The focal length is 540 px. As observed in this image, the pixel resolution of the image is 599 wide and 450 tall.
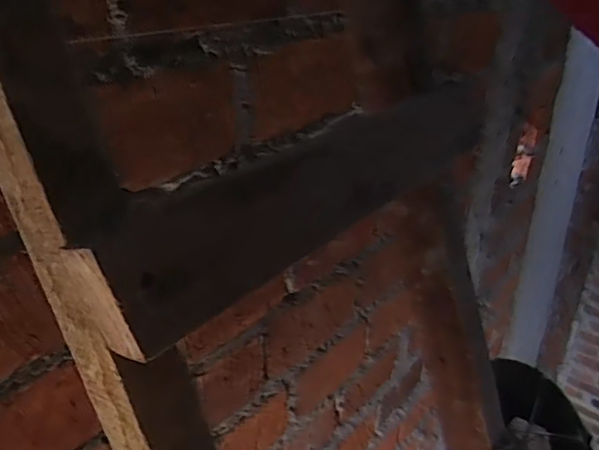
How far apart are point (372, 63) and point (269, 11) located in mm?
125

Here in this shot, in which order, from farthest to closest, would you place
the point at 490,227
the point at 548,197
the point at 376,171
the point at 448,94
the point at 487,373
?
the point at 548,197, the point at 490,227, the point at 487,373, the point at 448,94, the point at 376,171

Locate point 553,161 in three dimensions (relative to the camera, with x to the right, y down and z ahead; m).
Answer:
(0.763, -0.190, 1.608)

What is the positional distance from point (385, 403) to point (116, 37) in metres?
0.938

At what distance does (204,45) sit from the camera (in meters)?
0.517

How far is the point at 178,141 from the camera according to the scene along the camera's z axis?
0.528 metres

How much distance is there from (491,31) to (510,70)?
8.39 inches

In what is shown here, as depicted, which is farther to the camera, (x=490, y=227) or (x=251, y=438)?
(x=490, y=227)

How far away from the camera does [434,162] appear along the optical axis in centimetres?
47.2

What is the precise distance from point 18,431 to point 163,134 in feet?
0.984

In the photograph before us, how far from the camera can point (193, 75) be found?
0.514 m

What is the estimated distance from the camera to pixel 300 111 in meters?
0.661

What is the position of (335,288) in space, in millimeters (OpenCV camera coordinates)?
(57, 100, 845)

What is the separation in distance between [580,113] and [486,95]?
0.627 metres

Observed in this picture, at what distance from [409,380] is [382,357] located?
21.7 centimetres

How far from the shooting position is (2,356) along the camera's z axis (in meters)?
0.451

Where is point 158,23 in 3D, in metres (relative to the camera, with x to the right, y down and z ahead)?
(-0.122, -0.174, 0.464)

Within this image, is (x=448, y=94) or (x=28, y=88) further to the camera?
(x=448, y=94)

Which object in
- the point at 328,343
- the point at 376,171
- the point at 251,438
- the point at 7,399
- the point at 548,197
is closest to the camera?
the point at 376,171

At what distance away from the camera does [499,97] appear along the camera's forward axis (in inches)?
45.28

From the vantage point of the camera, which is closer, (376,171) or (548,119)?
(376,171)

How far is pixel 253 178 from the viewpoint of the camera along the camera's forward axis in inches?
13.28

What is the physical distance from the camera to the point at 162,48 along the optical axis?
0.480 meters
